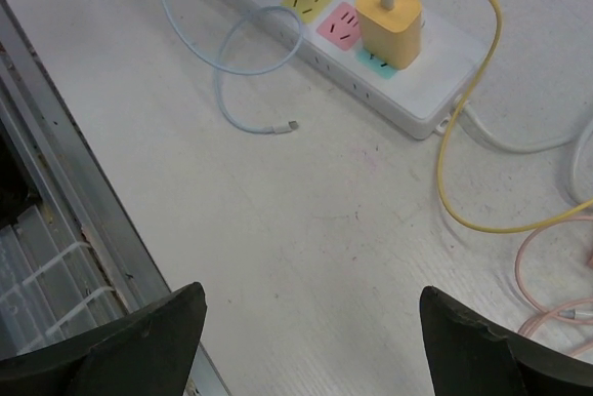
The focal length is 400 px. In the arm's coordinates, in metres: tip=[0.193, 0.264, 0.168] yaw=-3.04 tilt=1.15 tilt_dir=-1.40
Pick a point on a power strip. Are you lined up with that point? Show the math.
Power strip: at (415, 95)
Spot straight below the gripper: (354, 324)
Offset right in the picture ≈ 0.050 m
Offset up in the picture ≈ 0.160 m
Picture right, in the arm's axes = (cos(yaw), sin(yaw)) = (cos(-3.04), sin(-3.04)) = (-0.995, -0.101)
Picture up, in the arm's axes = (-sin(yaw), cos(yaw)) = (0.101, -0.995)
Move = offset right × picture right + offset up × picture up = 0.050 × (-0.995, -0.101) + 0.160 × (0.101, -0.995) = (-0.034, -0.164) m
New position = tip + move = (0.193, 0.264) + (-0.034, -0.164) = (0.159, 0.100) m
Length of the move = √((-0.034)² + (-0.164)²) = 0.167 m
Lined up (within 0.02 m)? 0.167 ≥ 0.02, so no
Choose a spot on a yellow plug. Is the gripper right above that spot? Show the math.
Yellow plug: at (390, 21)
Spot straight below the gripper: (354, 324)
Offset right in the picture ≈ 0.035 m
Offset up in the picture ≈ 0.186 m
Picture right, in the arm's axes = (cos(yaw), sin(yaw)) = (cos(-3.04), sin(-3.04)) = (-0.995, -0.101)
Picture up, in the arm's axes = (-sin(yaw), cos(yaw)) = (0.101, -0.995)
Move = offset right × picture right + offset up × picture up = 0.035 × (-0.995, -0.101) + 0.186 × (0.101, -0.995) = (-0.016, -0.189) m
New position = tip + move = (0.193, 0.264) + (-0.016, -0.189) = (0.177, 0.075) m
Length of the move = √((-0.016)² + (-0.189)²) = 0.190 m
Lined up (within 0.02 m)? 0.190 ≥ 0.02, so no
